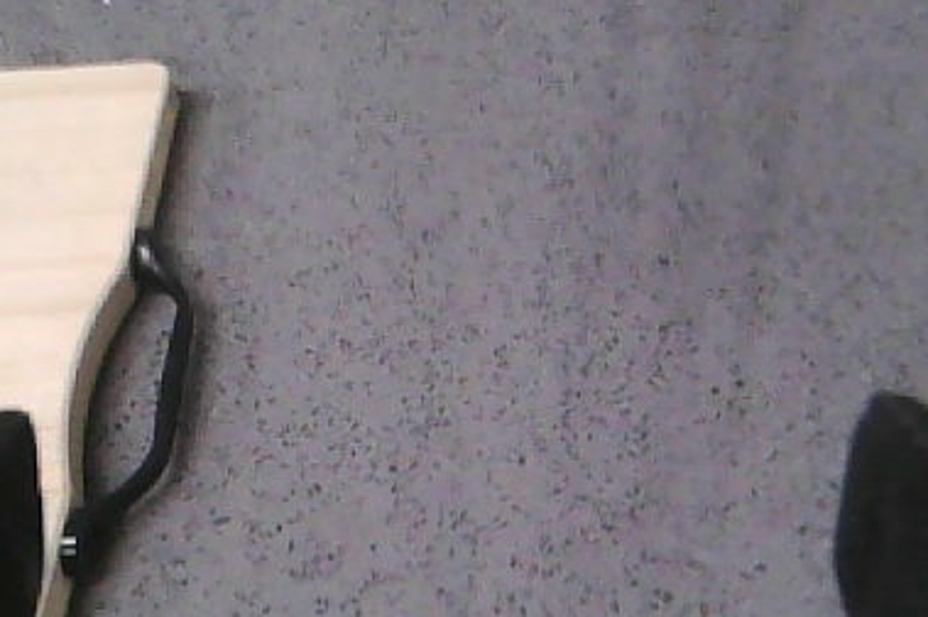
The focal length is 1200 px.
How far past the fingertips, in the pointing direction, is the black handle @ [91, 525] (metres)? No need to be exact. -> 0.16 m
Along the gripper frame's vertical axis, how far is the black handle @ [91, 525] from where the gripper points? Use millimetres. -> 124 mm down
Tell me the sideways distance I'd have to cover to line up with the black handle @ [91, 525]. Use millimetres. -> 92 mm left
